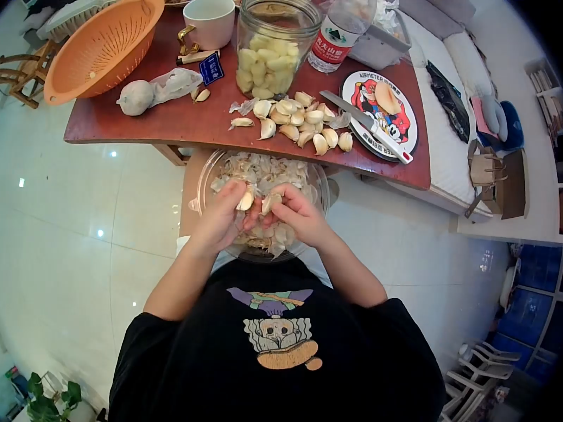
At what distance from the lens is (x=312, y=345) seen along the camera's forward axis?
20.2cm

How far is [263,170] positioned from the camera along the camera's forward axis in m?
0.418

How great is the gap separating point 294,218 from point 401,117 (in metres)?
0.319

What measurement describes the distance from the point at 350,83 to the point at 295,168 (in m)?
0.200

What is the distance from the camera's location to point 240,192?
31.2cm

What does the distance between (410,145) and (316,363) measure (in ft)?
1.339

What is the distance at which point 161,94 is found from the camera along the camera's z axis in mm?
275

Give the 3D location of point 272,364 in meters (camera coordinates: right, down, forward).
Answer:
(-0.005, 0.154, 0.178)

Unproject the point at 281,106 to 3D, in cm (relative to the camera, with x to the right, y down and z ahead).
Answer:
(0.4, -15.7, 29.7)

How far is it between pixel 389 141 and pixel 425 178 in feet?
0.440

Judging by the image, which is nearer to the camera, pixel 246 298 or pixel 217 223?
pixel 246 298

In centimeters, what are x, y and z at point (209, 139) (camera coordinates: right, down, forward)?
(-10.7, -11.1, 30.4)

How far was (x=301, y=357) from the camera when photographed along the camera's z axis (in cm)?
18.7

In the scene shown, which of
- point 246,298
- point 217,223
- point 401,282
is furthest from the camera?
point 401,282

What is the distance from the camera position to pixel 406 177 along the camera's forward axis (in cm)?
37.6

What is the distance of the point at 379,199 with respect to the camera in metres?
1.082

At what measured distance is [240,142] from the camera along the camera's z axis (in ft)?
1.032

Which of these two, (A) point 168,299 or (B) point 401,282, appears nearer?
(A) point 168,299

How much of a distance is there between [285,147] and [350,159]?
11.5cm

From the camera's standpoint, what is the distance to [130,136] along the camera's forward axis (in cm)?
27.3

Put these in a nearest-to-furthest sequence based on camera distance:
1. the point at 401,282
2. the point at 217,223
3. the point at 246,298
1. the point at 246,298
2. the point at 217,223
3. the point at 401,282

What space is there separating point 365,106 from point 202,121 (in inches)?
11.74
